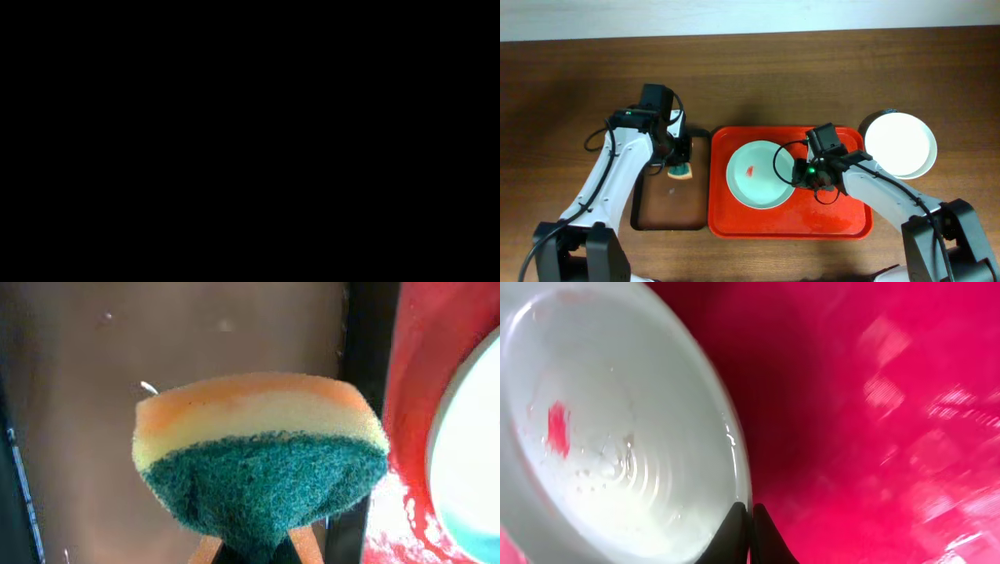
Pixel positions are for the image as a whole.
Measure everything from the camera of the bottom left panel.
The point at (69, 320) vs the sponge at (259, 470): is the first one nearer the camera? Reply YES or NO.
NO
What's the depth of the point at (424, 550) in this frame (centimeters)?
approximately 22.4 centimeters
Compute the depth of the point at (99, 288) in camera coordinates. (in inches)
approximately 6.2 inches
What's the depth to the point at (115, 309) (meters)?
approximately 0.160 meters
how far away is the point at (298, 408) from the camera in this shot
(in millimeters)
approximately 73 millimeters
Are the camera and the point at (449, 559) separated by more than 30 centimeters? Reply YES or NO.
NO
